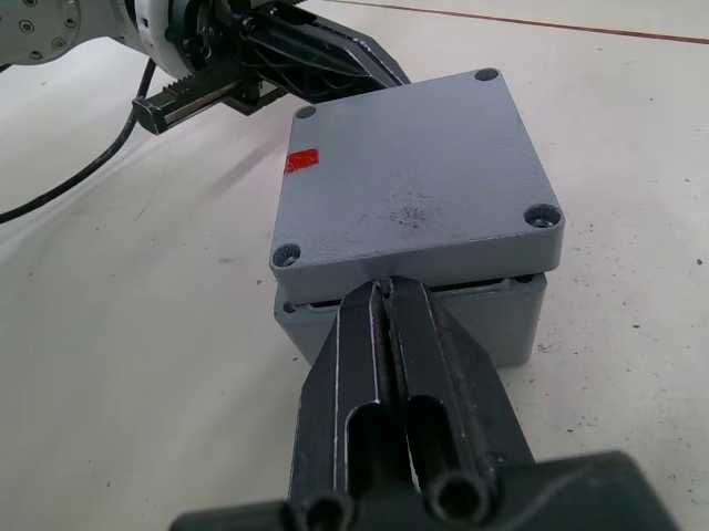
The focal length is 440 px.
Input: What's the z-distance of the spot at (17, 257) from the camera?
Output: The spot at (17, 257) sits about 207 millimetres away.
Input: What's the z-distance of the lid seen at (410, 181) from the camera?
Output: The lid seen at (410, 181) sits about 111 millimetres away.
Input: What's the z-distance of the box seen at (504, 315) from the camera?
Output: The box seen at (504, 315) sits about 109 millimetres away.
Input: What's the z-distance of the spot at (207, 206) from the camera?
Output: The spot at (207, 206) sits about 212 millimetres away.
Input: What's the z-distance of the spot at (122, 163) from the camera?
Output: The spot at (122, 163) sits about 244 millimetres away.
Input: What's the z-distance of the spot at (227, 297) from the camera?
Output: The spot at (227, 297) sits about 176 millimetres away.
